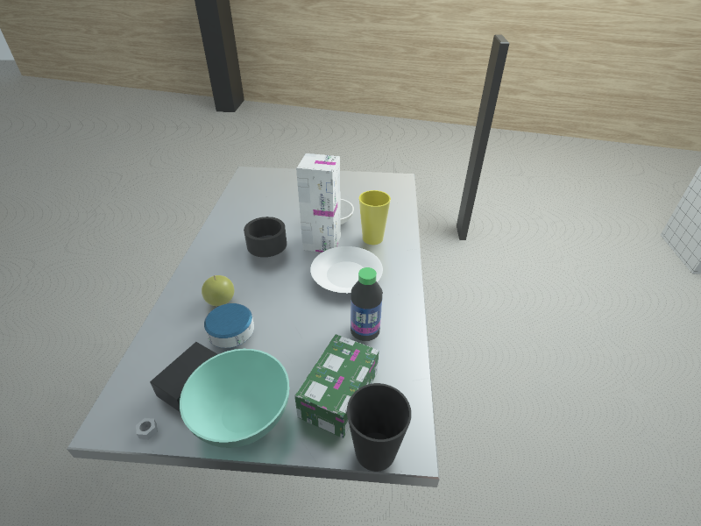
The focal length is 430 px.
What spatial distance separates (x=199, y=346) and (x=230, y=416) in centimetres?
13.2

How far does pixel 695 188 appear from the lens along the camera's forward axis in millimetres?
2110

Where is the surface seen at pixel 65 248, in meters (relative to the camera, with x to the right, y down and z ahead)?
(-1.496, -0.076, 2.233)

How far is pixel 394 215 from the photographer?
1.095m

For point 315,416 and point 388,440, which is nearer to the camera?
point 388,440

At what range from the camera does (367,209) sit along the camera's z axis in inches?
36.53

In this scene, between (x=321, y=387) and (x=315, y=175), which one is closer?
(x=321, y=387)

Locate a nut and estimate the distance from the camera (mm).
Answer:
[148, 432], 620 mm

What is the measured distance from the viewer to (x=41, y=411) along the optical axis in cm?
150.6

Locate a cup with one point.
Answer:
(373, 215)

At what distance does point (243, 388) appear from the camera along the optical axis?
26.99 inches

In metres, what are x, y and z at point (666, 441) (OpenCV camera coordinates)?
(1.065, 0.601, 1.434)

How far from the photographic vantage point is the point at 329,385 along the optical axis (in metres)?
0.630

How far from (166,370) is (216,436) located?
0.453 ft

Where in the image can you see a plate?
[343, 267]

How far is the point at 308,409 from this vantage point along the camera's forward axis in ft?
2.045

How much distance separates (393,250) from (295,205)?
31.1 centimetres

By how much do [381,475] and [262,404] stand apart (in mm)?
209

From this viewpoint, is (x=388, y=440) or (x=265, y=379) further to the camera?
(x=265, y=379)

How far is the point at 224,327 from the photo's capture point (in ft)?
2.460
